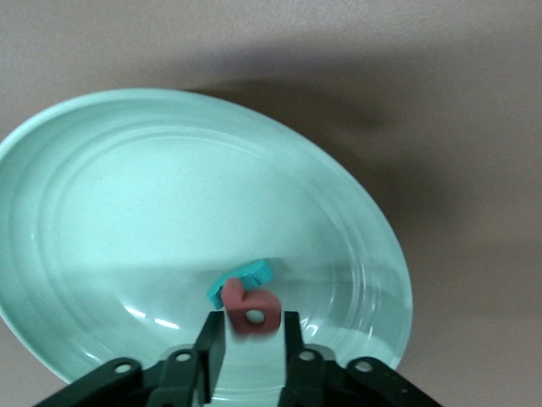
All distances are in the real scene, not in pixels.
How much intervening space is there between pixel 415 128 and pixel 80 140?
0.131m

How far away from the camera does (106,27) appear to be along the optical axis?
12.2 cm

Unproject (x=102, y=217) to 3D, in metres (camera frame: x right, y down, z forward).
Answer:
(-0.081, 0.005, 0.154)

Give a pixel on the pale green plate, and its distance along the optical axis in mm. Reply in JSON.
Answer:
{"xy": [102, 220], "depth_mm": 154}

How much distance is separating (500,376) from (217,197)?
0.179 meters

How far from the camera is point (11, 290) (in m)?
0.160

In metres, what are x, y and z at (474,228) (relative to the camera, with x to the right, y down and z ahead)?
(0.086, 0.009, 0.140)

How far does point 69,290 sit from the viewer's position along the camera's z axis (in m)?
0.171

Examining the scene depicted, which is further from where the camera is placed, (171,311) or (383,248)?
(171,311)

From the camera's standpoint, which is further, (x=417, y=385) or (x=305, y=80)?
(x=417, y=385)

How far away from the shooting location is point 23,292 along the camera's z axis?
6.41 inches

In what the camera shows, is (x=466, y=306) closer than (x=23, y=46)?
No

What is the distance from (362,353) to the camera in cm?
15.6

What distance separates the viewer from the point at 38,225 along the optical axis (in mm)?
153

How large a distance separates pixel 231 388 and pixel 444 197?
156mm

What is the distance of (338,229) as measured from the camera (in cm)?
13.8

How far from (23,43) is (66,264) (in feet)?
0.331

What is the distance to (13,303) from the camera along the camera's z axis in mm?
162
